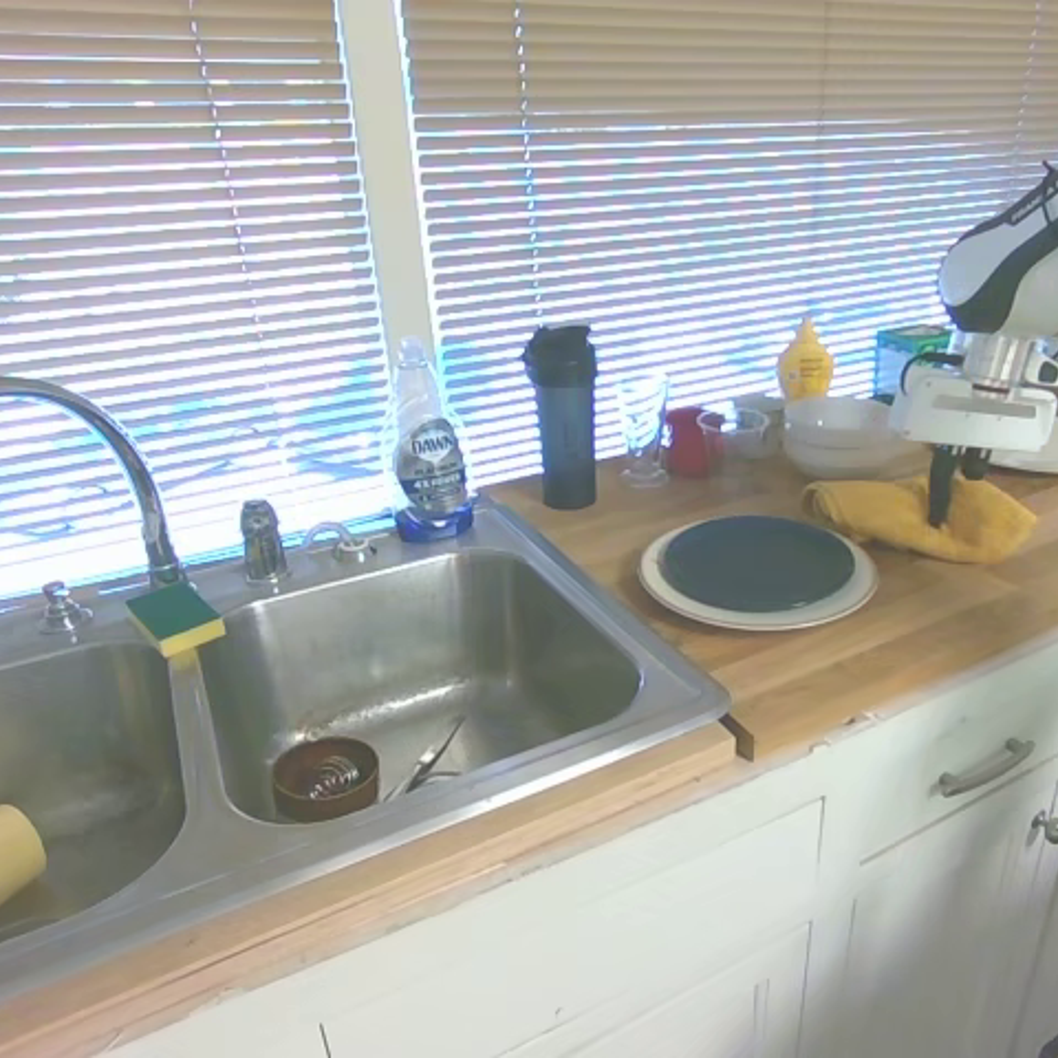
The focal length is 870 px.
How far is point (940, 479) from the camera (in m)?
0.997
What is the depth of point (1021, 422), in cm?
98.4
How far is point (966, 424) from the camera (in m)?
0.965
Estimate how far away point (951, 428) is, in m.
0.962
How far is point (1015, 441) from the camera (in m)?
0.990
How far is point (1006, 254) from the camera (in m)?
0.780
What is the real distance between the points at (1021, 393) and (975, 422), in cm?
5.9
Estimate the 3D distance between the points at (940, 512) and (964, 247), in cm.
31.1
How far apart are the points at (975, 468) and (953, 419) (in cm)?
7.5
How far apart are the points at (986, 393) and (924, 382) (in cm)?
7.3
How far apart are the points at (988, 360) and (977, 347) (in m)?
0.018
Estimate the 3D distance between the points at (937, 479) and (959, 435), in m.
0.059
